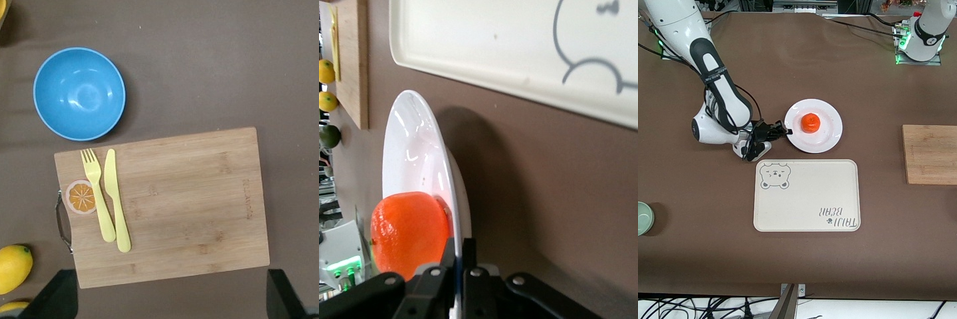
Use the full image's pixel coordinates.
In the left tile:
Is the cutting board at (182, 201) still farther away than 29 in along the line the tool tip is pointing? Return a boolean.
False
